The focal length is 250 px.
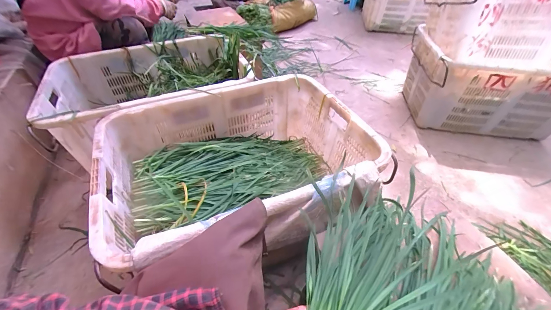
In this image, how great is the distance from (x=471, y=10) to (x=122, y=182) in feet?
4.186

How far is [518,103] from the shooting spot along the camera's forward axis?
3.394 feet

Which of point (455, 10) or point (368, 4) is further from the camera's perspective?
point (368, 4)

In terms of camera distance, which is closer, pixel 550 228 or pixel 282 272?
pixel 282 272

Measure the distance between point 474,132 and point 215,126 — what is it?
1.194 metres

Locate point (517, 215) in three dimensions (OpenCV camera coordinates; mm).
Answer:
(877, 220, 899)

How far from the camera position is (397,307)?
33.8cm

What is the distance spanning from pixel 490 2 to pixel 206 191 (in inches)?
44.71

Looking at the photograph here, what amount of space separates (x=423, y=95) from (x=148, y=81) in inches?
48.48

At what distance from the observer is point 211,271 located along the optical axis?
364mm

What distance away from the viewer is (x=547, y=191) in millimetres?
977

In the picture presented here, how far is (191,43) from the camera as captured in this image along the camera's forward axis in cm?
105.1

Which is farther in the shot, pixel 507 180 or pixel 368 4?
pixel 368 4

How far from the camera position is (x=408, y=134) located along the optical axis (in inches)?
47.96

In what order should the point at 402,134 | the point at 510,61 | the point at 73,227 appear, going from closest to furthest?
the point at 73,227 → the point at 510,61 → the point at 402,134

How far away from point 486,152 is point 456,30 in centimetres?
55.9

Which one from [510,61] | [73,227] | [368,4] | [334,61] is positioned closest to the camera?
[73,227]

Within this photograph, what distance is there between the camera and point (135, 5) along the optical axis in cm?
90.0

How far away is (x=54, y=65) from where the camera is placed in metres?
0.865

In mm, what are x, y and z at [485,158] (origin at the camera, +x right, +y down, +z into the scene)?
(932, 17, 1097)

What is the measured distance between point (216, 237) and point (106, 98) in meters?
0.961

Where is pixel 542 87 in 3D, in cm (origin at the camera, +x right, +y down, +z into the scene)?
(105.6, -26.6, 97.8)

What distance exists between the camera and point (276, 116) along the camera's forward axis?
0.958m
